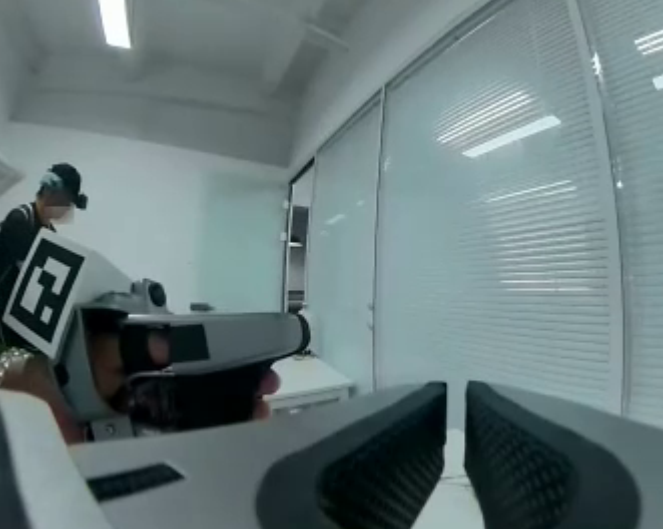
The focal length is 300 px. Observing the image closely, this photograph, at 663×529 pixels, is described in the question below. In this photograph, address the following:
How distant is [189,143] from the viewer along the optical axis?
3.19 metres

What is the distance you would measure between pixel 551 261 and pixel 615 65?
557mm

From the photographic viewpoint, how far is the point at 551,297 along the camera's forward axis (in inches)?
24.45

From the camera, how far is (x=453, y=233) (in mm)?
978

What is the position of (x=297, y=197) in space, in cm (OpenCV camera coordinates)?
(-38.4, -71.5, 337.2)

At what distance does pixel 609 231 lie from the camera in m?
0.46

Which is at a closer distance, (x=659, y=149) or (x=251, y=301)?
(x=659, y=149)

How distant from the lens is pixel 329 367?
1916mm

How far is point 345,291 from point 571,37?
1.58 m

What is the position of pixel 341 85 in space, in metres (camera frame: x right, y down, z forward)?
(0.001, -1.367, 2.164)

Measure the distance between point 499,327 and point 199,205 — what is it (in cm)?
313.0

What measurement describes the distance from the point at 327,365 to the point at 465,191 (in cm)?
142.7

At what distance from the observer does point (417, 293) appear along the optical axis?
1151 millimetres

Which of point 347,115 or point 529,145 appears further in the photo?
point 347,115

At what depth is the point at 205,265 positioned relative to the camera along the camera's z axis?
3181 millimetres

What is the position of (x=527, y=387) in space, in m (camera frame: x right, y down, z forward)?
(0.498, 0.355, 0.675)

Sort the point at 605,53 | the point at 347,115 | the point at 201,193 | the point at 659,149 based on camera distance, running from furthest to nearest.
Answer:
1. the point at 201,193
2. the point at 347,115
3. the point at 605,53
4. the point at 659,149

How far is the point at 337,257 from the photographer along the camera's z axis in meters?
1.91

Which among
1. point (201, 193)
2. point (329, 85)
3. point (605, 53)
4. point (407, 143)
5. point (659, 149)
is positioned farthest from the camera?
point (201, 193)

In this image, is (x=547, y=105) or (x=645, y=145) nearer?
(x=645, y=145)

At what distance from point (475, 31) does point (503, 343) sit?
1.20 m

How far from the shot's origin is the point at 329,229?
208.2 cm

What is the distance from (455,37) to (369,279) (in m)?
1.21
